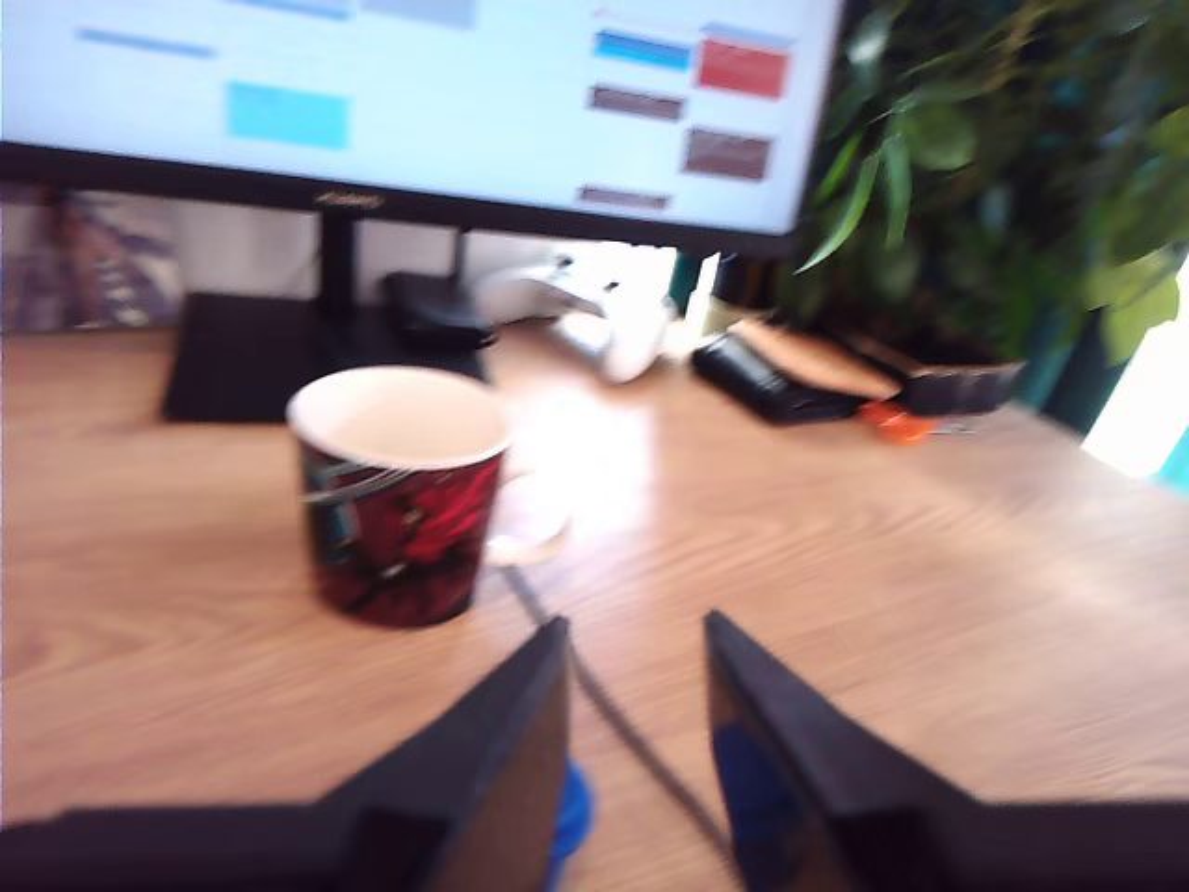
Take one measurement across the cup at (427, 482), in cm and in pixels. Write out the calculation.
Actual span ≈ 10.3 cm
Opposite edges: (407, 366), (452, 617)
Span in the image = √((452 − 407)² + (617 − 366)²) = 255 px
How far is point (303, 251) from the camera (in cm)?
57.9
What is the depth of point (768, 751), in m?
0.091
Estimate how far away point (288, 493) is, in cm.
39.1
